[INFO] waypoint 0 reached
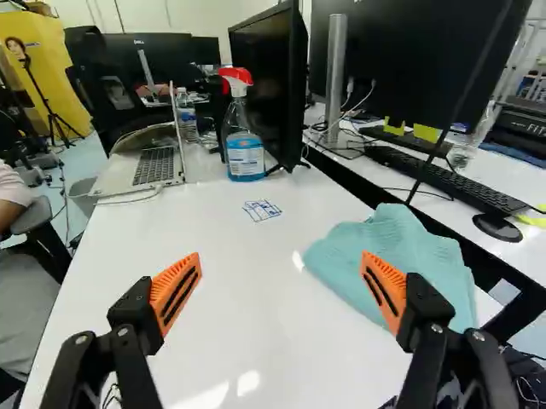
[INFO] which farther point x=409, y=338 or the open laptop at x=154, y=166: the open laptop at x=154, y=166
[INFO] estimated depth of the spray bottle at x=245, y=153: 53.2 cm
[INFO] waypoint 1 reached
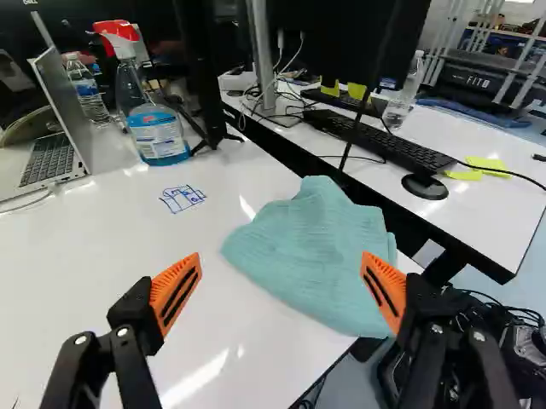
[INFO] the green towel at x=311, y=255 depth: 28.5 cm
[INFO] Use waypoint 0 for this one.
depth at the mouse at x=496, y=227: 41.7 cm
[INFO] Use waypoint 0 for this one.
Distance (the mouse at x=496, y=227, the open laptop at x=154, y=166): 86.5 cm
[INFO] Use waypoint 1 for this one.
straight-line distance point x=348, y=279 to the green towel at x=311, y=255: 5.7 cm
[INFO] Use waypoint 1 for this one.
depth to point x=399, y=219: 40.4 cm
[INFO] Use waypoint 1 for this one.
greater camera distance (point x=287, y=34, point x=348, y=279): point x=287, y=34
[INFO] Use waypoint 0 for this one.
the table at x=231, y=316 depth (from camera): 27.1 cm
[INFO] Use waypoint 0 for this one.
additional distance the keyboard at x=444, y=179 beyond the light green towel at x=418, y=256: 22.5 cm
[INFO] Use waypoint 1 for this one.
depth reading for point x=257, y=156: 53.0 cm
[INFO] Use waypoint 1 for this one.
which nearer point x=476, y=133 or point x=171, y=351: point x=171, y=351
